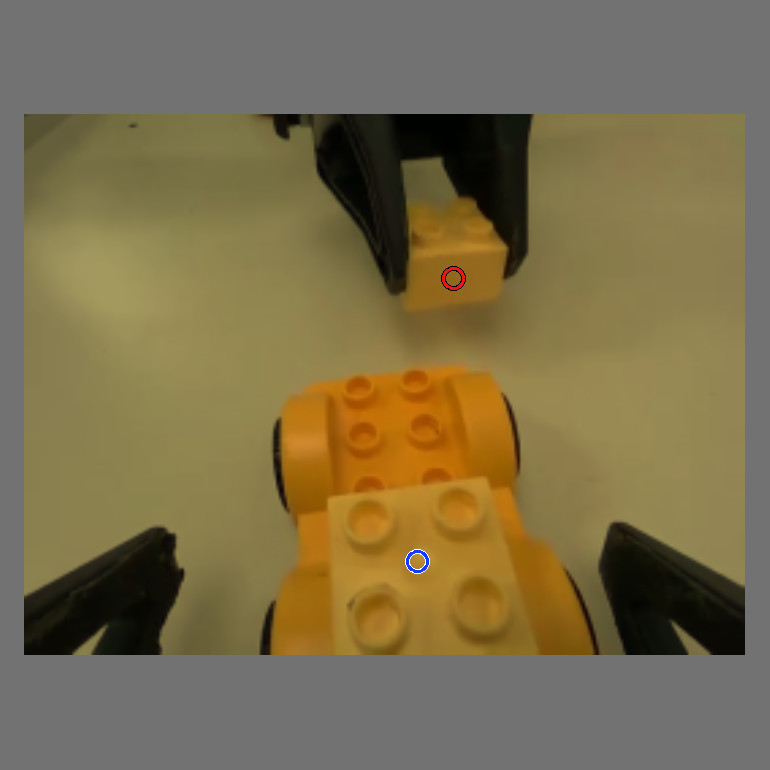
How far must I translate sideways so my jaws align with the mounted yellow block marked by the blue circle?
right: 5 mm
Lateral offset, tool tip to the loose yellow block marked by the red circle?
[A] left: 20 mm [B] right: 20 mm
B
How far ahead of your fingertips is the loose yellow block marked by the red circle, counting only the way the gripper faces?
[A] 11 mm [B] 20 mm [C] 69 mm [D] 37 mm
C
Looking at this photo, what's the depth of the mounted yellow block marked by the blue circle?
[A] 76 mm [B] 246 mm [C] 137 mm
A
